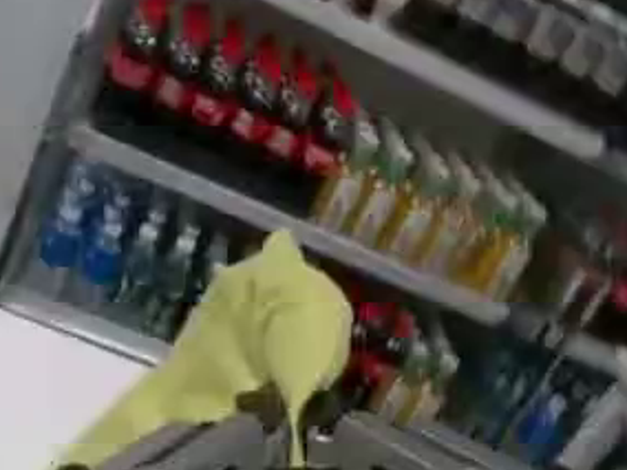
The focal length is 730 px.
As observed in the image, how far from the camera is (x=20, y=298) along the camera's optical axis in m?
1.31

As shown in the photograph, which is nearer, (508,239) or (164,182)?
(164,182)

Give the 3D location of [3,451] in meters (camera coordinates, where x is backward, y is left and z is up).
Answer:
(-0.450, 0.199, -0.138)

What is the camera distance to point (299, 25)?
148.4cm

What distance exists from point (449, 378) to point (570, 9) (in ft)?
2.43

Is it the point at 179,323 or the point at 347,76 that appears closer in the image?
the point at 179,323

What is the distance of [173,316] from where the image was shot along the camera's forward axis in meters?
1.37

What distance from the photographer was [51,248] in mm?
1284

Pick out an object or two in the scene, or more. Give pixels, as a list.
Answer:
- yellow cloth (241, 329)

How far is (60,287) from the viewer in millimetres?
1324

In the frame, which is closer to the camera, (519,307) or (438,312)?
(519,307)

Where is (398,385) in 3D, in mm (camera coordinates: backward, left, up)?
(-1481, -165, -299)

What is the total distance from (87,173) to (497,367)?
35.62 inches

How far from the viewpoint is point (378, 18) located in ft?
4.12

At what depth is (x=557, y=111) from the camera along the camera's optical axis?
4.565ft

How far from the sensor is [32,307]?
131.5cm

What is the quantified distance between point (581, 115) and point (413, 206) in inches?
14.13

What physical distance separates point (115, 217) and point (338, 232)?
16.51 inches
